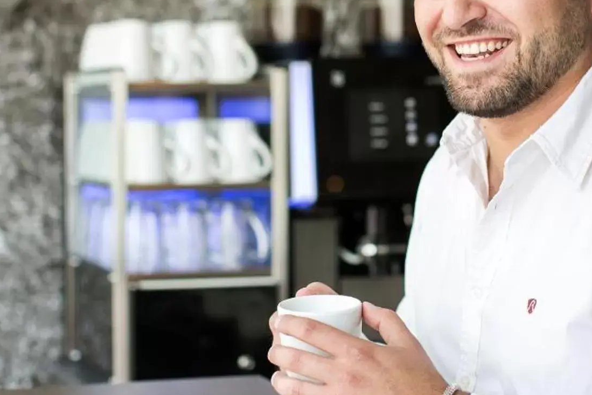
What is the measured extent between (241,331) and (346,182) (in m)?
0.48

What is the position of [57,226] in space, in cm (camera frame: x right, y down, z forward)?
(-69, 8, 424)

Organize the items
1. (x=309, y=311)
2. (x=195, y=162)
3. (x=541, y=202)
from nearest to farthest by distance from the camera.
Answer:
(x=309, y=311), (x=541, y=202), (x=195, y=162)

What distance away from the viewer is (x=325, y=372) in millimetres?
1373

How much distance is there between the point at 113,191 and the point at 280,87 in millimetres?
516

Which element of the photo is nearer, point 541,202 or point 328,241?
point 541,202

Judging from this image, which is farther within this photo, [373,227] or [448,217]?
[373,227]

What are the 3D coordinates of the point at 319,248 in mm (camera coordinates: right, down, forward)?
(63, 138, 3859)

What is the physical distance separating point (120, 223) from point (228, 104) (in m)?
0.50

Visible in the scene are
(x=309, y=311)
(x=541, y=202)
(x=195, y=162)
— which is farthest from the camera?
(x=195, y=162)

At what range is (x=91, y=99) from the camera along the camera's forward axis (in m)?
4.01

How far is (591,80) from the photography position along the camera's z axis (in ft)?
5.61

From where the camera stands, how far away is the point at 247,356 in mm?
3771

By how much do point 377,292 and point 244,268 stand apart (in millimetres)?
364

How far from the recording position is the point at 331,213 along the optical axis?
153 inches

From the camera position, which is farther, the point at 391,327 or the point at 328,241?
the point at 328,241

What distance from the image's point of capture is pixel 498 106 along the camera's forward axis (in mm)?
1734

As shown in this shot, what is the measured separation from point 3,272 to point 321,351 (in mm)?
2961

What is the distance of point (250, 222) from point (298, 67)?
445 millimetres

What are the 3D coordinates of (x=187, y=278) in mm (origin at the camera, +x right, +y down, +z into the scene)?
(-278, 209, 3721)

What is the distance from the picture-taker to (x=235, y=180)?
374 centimetres

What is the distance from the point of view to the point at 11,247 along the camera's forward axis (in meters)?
4.21

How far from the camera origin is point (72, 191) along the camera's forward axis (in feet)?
13.7
